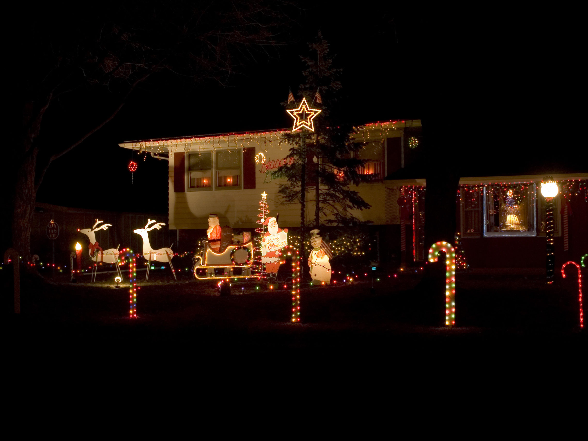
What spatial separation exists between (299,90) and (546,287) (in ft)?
30.2

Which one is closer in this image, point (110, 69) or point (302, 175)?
point (110, 69)

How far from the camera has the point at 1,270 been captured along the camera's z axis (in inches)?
494

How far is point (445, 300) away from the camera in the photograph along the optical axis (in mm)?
9991

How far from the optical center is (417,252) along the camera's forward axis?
1934cm

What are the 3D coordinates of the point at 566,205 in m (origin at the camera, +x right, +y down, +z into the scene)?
(7.90, -0.44, 17.20)

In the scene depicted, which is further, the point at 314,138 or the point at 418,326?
the point at 314,138

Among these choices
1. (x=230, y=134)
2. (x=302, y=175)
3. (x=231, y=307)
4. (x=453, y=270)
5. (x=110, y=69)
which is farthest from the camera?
(x=230, y=134)

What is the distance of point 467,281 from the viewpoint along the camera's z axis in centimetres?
1468

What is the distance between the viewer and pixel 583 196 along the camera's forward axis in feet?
57.0

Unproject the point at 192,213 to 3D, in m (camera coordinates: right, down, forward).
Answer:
(-3.88, -0.28, 22.85)

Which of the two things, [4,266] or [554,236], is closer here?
[4,266]

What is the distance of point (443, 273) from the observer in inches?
441

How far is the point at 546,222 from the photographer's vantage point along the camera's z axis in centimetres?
1401

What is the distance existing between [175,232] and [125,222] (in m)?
2.52

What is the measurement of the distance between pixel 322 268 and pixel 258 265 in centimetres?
286

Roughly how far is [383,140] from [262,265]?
6.57 m

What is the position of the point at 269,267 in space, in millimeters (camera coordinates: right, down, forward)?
(-661, 1246, 15994)

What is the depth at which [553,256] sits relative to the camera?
45.1 feet

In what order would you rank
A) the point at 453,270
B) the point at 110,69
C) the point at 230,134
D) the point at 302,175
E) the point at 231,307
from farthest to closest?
the point at 230,134 > the point at 302,175 > the point at 110,69 > the point at 231,307 > the point at 453,270

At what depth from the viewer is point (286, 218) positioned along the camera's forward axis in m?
21.6

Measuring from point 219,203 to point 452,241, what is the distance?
1278 cm

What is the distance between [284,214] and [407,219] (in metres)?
4.62
